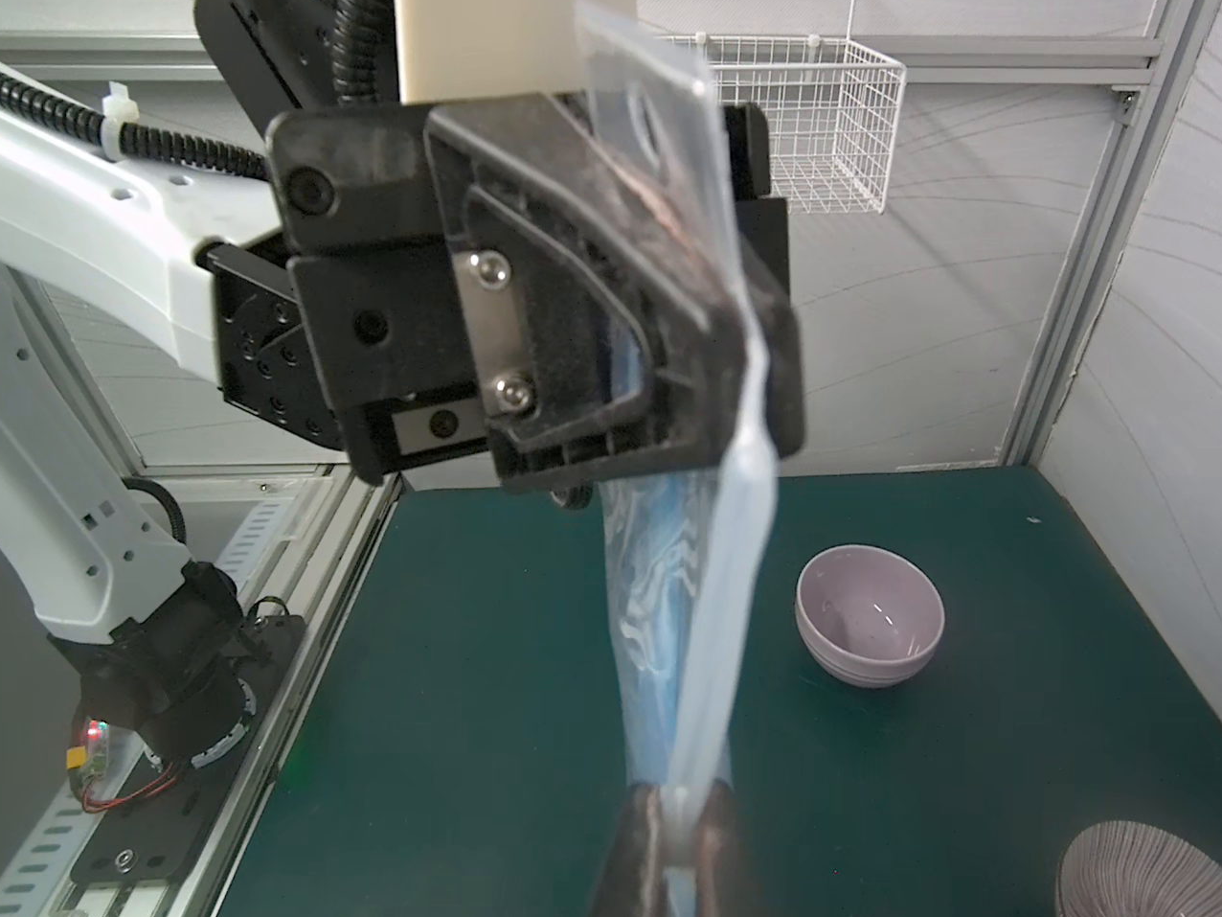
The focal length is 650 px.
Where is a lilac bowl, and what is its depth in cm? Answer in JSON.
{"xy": [866, 610], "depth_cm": 57.8}
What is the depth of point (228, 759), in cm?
46.4
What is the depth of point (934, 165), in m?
0.601
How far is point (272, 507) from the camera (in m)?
0.686
